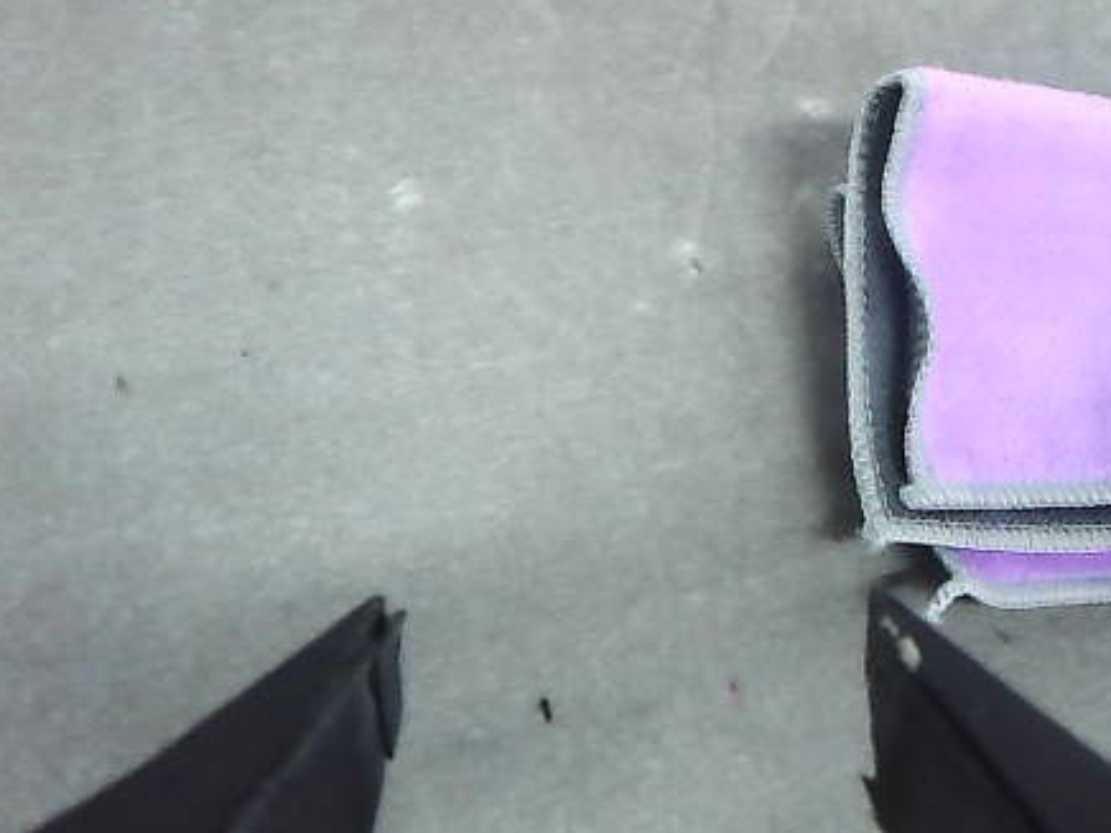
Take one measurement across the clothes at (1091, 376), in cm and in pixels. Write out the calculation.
Actual size ≈ 13.2 cm
Endpoints: (1070, 91), (1109, 602)
Size in the image = √((1109 − 1070)² + (602 − 91)²) = 512 px
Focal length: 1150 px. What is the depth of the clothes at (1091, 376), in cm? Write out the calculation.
Depth = focal length × actual size ÷ size in the image = 1150 × 13.2 ÷ 512 = 29.6 cm
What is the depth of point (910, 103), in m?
0.29
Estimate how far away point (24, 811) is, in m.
0.23
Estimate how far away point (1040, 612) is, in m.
0.29
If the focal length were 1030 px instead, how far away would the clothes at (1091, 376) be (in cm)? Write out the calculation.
Depth = focal length × actual size ÷ size in the image = 1030 × 13.2 ÷ 512 = 26.6 cm
